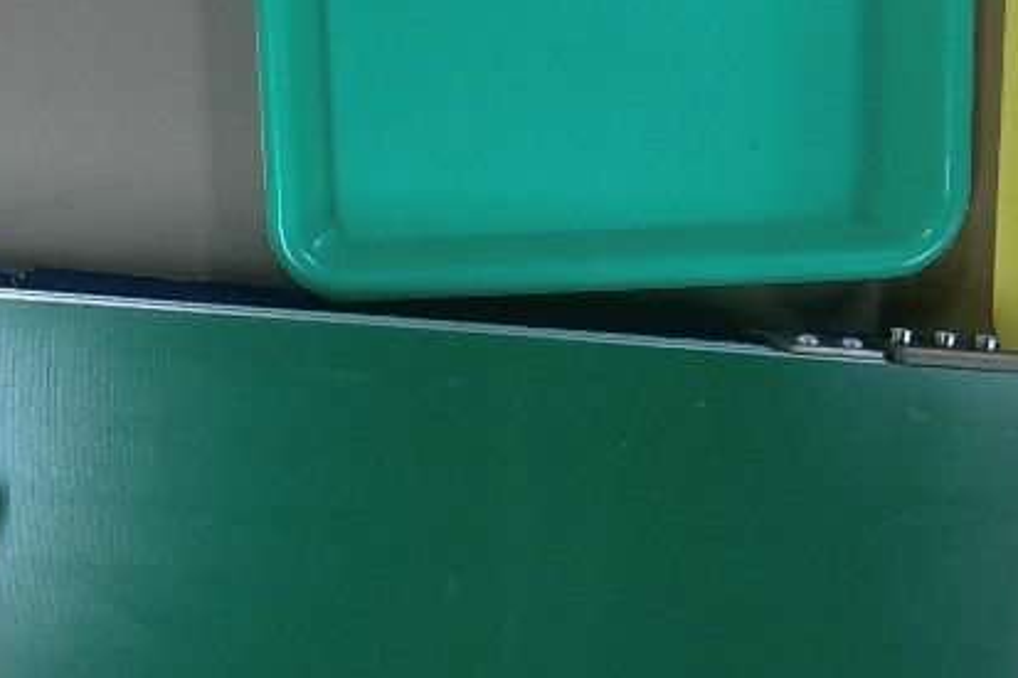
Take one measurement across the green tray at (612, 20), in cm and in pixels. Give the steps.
Real span ≈ 24.9 cm
Opposite edges: (260, 27), (969, 27)
Span in pixels = 969 - 260 = 709 px
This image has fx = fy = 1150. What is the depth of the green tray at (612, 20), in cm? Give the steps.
Distance = focal length · real span / span in pixels = 1150 · 24.9 / 709 = 40.4 cm
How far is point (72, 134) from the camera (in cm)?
43.5
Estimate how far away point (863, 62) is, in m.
0.425
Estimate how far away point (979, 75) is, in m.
0.408
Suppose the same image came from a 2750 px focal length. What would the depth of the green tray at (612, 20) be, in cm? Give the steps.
Distance = focal length · real span / span in pixels = 2750 · 24.9 / 709 = 96.6 cm
